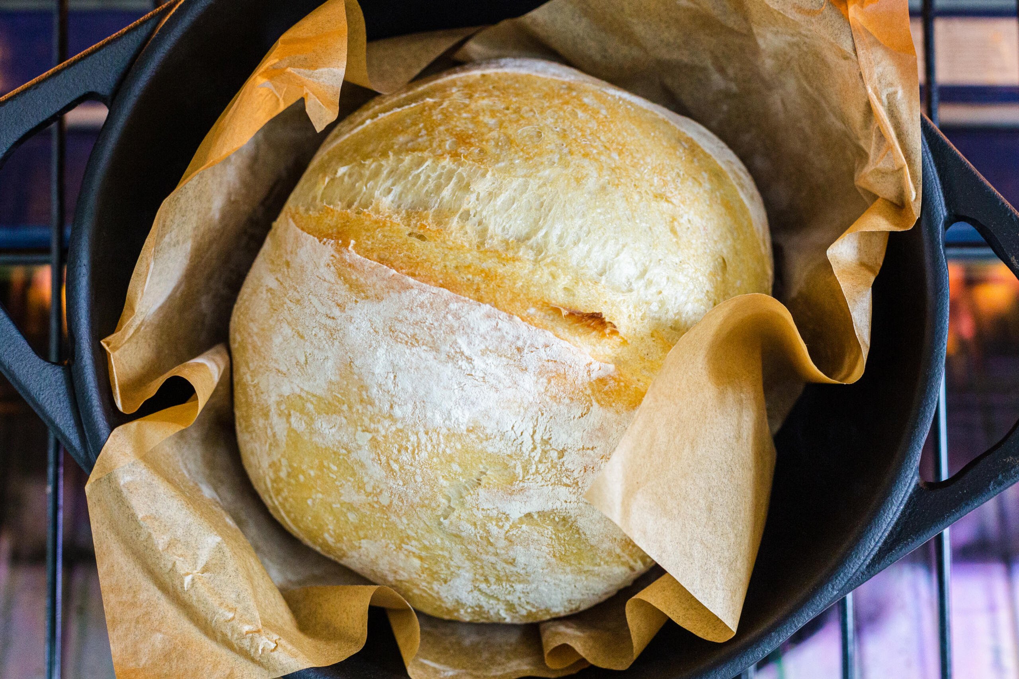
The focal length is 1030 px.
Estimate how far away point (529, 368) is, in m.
0.354
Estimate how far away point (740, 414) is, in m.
0.358
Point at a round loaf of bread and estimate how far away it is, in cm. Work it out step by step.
Location: (483, 328)
Edges: (353, 568), (613, 88)
Size in pixels = sqrt((613 - 353)^2 + (568 - 88)^2) = 546 px
Real size ≈ 19.5 cm
Depth = focal length * real size / size in pixels = 1030 * 19.5 / 546 = 36.8 cm
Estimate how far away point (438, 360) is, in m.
0.355
